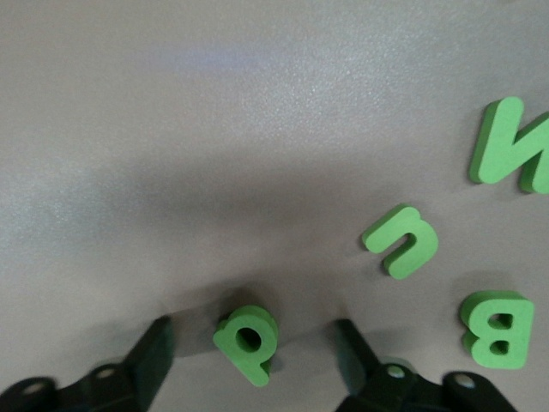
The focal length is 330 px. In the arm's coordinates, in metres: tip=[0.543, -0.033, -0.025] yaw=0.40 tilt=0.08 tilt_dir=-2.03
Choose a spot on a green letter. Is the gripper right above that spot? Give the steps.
Green letter: at (249, 342)
Going straight down, the gripper lands at: (254, 328)
Error right in the image ~ 0.000 m
Error up in the image ~ 0.003 m
Image right, in the arm's axes = (cos(yaw), sin(yaw)) = (cos(0.40), sin(0.40)) = (0.921, 0.389)
Image up, in the arm's axes = (-sin(yaw), cos(yaw)) = (-0.389, 0.921)
Move = error right * image right + error up * image up = 0.000 * (0.921, 0.389) + 0.003 * (-0.389, 0.921) = (-0.001, 0.003) m
New position = tip + move = (0.543, -0.033) + (-0.001, 0.003) = (0.542, -0.030) m
Distance to move = sqrt((-0.001)**2 + 0.003**2) = 0.003 m
Lined up (within 0.02 m)? 0.003 < 0.02, so yes
